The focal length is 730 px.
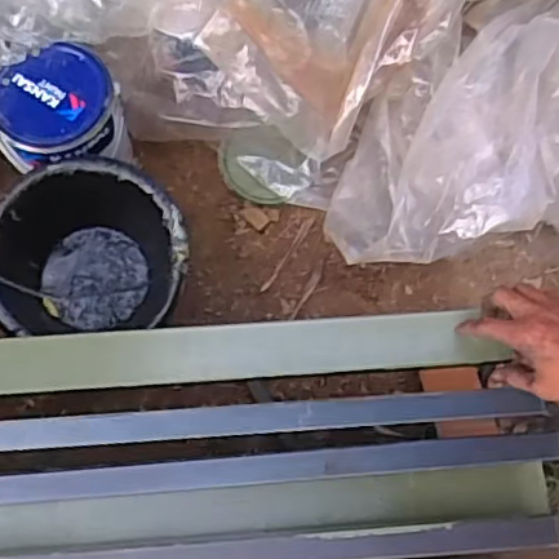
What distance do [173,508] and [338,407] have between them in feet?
0.678

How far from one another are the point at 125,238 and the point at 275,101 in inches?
11.63

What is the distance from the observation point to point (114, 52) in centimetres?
108.4

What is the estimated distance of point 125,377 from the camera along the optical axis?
75.7 cm

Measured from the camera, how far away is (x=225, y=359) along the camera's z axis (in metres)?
0.774

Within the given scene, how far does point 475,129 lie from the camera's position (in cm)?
98.7

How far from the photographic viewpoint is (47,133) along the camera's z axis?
2.998 feet

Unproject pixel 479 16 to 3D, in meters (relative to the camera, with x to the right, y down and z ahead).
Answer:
(0.299, -0.394, 1.059)

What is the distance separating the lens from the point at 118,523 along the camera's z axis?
0.765 meters

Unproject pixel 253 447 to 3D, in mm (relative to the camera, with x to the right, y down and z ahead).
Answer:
(-25, 161, 719)

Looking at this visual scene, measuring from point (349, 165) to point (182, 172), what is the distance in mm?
258

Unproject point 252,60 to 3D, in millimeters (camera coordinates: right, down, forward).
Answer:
(-37, -301, 975)

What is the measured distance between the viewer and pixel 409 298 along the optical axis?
109.2cm

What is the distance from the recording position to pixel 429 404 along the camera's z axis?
28.88 inches

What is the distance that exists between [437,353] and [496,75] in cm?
43.0

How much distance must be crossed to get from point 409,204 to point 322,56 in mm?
231

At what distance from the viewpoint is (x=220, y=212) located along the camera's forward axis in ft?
3.649

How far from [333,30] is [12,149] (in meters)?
0.447
